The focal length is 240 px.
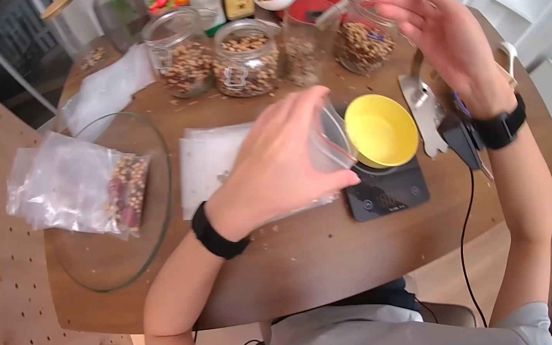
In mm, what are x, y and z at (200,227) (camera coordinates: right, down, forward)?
(-69, 49, 205)

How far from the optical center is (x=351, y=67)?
425 millimetres

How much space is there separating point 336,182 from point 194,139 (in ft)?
0.825

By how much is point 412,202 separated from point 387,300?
0.216 meters

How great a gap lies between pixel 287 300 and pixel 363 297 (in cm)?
19.4

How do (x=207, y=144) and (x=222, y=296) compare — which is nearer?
(x=222, y=296)

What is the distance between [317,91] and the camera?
0.733 feet

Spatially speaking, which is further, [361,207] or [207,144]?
[207,144]

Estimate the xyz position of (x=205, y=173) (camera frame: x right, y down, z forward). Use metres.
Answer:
(-0.111, 0.001, 0.364)

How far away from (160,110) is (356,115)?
0.355 meters

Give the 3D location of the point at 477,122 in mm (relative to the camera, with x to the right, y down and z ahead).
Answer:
(202, -55, 175)

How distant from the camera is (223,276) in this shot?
0.332 meters

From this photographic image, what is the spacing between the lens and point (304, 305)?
0.318 meters

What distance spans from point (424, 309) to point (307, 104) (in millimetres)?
610

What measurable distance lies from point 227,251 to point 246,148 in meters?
0.100

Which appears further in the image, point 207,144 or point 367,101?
point 207,144

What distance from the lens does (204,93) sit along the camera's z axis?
0.425m

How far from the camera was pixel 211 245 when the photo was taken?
0.680ft

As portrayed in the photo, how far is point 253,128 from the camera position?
239 millimetres

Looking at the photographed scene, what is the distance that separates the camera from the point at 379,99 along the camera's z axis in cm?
33.4

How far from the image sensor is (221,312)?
315mm
